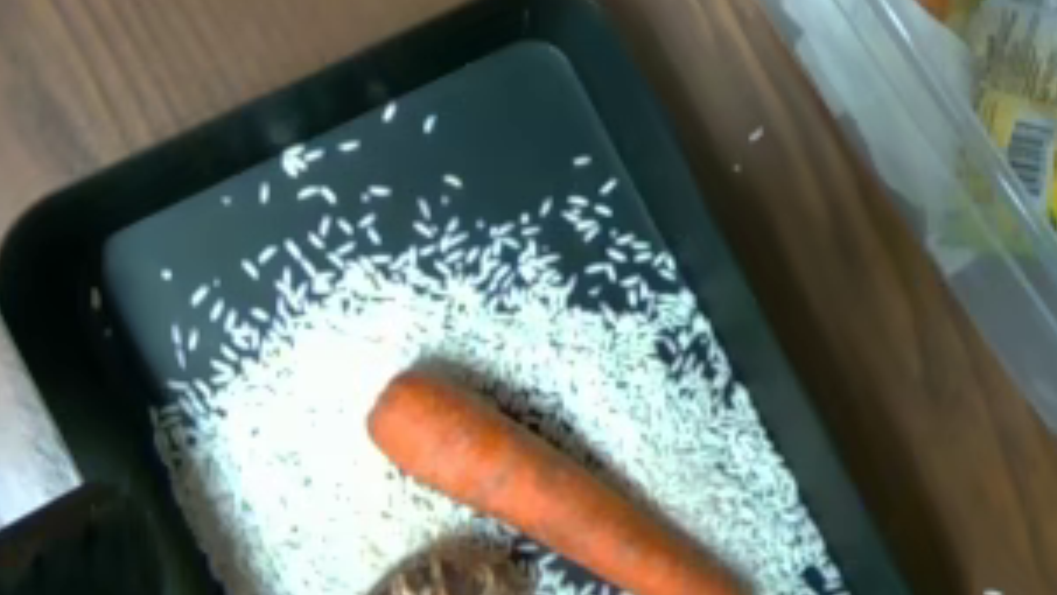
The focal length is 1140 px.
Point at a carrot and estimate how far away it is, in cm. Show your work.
Location: (446, 432)
Edges: (546, 545), (586, 471)
Size in the image = sqrt((586 - 546)**2 + (545 - 471)**2) = 84 px
Real size ~ 2.4 cm
Depth = focal length * real size / size in the image = 1140 * 2.4 / 84 = 32.6 cm
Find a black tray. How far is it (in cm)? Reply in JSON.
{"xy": [96, 372], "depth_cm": 33.5}
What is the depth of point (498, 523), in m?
0.353
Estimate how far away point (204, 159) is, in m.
0.344
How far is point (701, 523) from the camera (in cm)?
37.0
